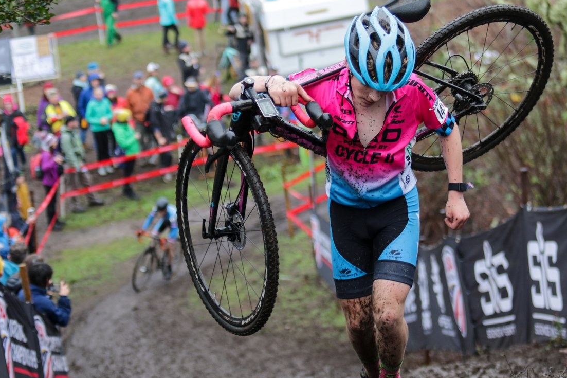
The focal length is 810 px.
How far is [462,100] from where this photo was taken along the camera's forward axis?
557cm

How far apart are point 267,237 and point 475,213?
10.7 meters

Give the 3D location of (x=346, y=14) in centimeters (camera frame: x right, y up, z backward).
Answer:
(139, 385, -1793)

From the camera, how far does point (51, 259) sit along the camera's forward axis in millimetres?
15097

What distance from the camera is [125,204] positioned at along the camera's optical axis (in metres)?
17.2

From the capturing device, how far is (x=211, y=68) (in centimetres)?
2416

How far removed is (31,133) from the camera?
19802 mm

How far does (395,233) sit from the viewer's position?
5.14 metres

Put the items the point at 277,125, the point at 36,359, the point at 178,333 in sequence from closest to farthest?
the point at 277,125
the point at 36,359
the point at 178,333

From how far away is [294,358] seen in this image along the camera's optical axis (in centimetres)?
1188

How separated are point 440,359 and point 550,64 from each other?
6384mm

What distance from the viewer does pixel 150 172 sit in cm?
1825

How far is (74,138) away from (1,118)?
1554 mm

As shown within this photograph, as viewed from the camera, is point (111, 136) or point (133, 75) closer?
point (111, 136)

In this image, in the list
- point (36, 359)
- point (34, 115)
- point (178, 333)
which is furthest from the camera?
point (34, 115)

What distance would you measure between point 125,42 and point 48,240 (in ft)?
40.1

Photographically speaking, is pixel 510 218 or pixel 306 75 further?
pixel 510 218

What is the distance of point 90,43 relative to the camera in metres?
26.6

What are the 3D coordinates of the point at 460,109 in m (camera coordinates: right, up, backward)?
(1.23, 0.55, -5.60)

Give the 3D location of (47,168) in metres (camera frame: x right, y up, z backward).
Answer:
(-4.48, 0.39, -15.50)

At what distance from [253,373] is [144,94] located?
8065mm

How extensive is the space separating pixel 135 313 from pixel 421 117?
9.15 meters

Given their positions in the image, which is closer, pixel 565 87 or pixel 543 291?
pixel 543 291
